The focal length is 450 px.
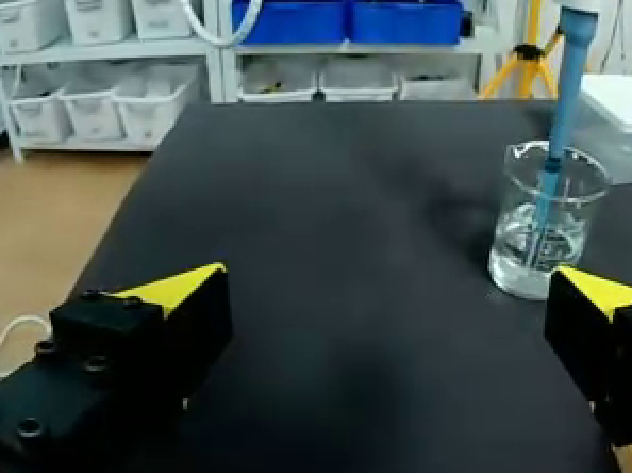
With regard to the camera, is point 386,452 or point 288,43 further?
point 288,43

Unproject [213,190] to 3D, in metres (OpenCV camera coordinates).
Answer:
(-0.087, -0.036, 0.377)

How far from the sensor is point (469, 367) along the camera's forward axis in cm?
22.8

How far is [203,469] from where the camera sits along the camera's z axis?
7.51 inches

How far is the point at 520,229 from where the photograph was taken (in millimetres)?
235

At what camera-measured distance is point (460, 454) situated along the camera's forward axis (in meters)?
0.19

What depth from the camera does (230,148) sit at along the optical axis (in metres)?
0.44

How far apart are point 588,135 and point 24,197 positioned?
6.751 ft

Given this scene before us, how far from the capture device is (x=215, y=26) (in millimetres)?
1518

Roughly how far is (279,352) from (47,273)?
1.44 m

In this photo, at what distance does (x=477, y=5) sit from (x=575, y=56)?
2079 mm

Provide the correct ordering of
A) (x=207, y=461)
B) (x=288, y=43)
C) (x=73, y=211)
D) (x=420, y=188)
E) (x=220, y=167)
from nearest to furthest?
(x=207, y=461)
(x=420, y=188)
(x=220, y=167)
(x=288, y=43)
(x=73, y=211)

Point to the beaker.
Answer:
(537,220)

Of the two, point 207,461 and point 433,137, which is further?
point 433,137

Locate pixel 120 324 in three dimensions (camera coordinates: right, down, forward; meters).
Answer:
(-0.036, 0.018, 0.077)

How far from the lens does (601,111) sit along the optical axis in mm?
335

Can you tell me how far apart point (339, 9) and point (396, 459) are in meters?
1.51

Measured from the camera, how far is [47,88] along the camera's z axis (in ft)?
6.29
